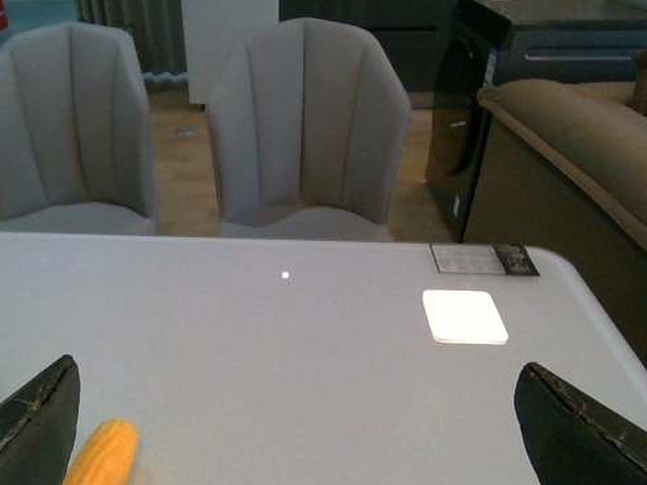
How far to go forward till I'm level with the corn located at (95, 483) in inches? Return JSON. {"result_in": 7.4}
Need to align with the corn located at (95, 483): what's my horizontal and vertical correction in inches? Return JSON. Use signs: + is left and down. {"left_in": 5.1, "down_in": 11.0}
